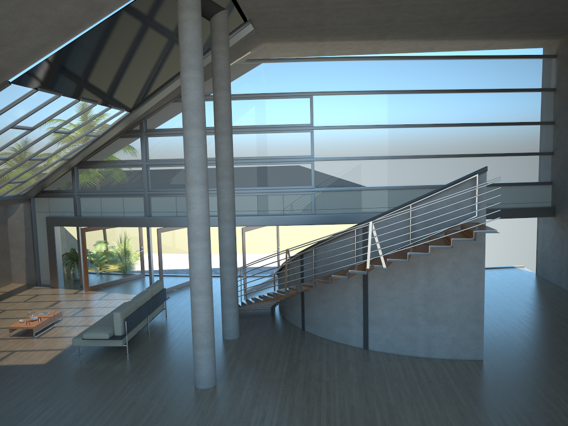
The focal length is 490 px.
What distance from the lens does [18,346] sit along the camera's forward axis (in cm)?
1057

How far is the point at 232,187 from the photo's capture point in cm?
1045

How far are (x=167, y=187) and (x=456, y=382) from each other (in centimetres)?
969

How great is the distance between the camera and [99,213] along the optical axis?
15.2 metres

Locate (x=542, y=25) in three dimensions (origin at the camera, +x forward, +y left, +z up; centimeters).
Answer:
(1257, -660, 480)

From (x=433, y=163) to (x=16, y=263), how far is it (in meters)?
13.7

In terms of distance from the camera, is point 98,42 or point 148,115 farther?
point 148,115

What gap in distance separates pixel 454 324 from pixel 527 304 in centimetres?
462

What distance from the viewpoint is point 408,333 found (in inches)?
375

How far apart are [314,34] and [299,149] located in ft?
10.3

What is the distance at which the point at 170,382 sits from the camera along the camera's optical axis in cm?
867

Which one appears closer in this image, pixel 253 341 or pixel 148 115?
pixel 253 341

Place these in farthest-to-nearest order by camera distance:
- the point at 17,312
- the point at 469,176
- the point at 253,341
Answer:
the point at 17,312 > the point at 253,341 > the point at 469,176

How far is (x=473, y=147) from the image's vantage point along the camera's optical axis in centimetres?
1449

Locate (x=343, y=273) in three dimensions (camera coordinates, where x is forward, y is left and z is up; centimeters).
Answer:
(898, -109, -110)

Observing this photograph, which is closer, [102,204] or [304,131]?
[304,131]

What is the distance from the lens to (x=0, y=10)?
20.7ft

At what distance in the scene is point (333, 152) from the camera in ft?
46.6

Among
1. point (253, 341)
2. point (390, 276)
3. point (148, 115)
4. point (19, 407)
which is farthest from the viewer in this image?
point (148, 115)

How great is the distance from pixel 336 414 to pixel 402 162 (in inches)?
342

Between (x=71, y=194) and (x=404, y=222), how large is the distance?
35.3ft

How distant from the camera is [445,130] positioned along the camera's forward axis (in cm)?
1436

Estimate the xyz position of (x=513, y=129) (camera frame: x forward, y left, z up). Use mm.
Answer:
(14542, -6781, 2468)
